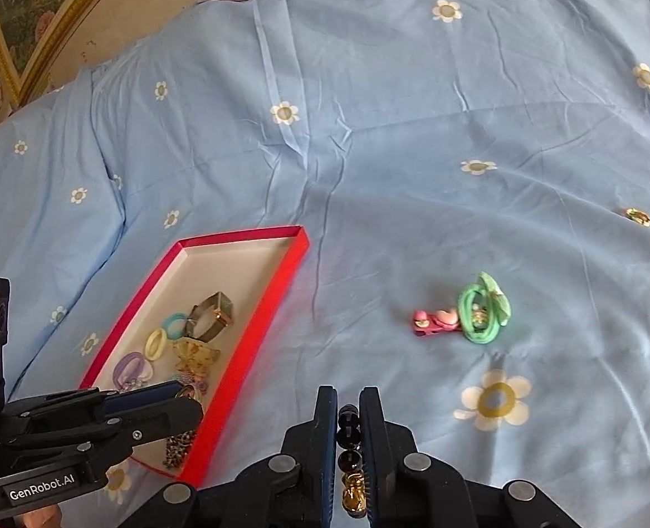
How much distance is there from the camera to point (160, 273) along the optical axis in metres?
0.44

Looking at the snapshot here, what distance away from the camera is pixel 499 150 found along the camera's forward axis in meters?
0.40

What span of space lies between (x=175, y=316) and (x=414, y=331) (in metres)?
0.28

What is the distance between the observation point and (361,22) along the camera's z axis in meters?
0.47

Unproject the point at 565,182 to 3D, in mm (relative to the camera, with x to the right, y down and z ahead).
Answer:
(269, -103, 314)

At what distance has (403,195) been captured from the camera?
39.6 cm

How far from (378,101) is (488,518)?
21.67 inches

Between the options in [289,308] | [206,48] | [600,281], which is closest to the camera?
[600,281]

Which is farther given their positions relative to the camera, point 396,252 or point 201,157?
point 201,157

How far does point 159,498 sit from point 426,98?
0.55 m

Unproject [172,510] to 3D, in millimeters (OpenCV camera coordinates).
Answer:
(-36, 53, 56)

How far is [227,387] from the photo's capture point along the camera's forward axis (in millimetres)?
255

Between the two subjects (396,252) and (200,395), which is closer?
(200,395)

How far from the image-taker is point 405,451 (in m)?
0.08

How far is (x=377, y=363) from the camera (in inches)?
9.51

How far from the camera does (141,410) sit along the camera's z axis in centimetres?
14.5

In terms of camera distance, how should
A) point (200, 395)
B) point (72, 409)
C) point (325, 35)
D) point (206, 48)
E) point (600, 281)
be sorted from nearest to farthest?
1. point (72, 409)
2. point (600, 281)
3. point (200, 395)
4. point (325, 35)
5. point (206, 48)

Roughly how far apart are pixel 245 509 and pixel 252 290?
1.045 feet

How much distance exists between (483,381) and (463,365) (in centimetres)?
2.0

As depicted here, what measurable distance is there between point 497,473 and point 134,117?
913 mm

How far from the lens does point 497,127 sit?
1.339 feet

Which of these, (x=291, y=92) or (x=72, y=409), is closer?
(x=72, y=409)

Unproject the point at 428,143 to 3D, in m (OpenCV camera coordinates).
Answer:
(0.146, -0.177, 0.462)
